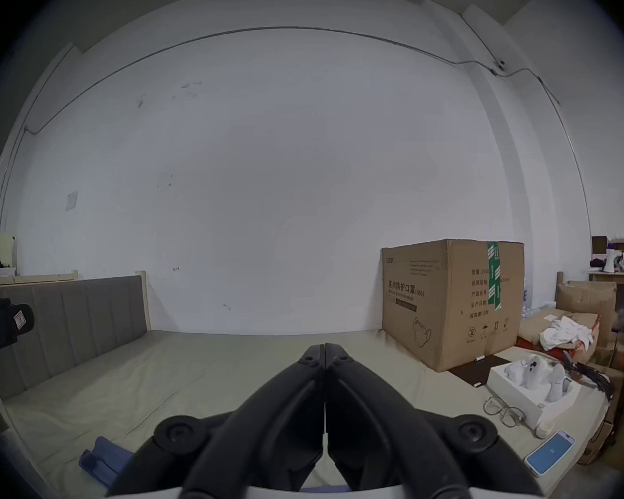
What's the camera depth reading for the point at [211, 234] (feet)? Just the number.
3.8
What's the camera's distance to the point at [325, 245] (feet)? Just the number.
4.0
How far does the point at [460, 149] lie from the point of view of this shot (feet)? Just the number.
4.3
Looking at this photo, what's the depth of the point at [293, 79] (feet)? Just the number.
4.1
